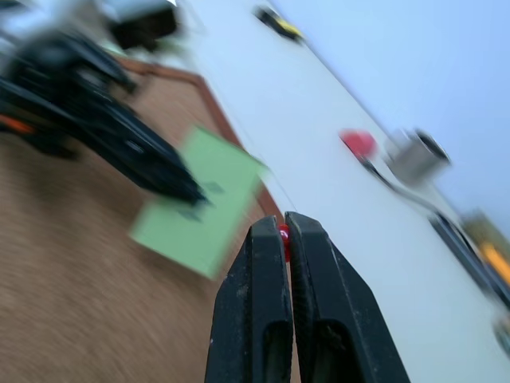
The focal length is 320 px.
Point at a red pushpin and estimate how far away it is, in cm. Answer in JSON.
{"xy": [360, 143], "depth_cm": 52.0}
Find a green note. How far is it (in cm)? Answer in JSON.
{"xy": [194, 235], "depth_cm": 16.9}
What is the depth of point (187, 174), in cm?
16.6
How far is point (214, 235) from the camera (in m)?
0.173
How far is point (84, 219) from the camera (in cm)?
19.6
